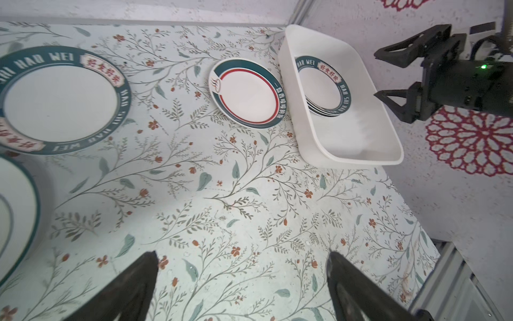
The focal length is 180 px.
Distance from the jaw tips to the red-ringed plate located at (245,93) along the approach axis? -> 35.1 cm
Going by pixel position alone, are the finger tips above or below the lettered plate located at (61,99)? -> below
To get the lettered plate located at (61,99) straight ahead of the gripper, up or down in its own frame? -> up
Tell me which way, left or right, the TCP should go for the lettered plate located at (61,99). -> left
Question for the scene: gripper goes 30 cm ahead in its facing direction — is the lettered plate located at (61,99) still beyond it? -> no
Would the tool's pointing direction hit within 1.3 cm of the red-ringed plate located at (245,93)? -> no
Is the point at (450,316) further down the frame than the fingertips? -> yes
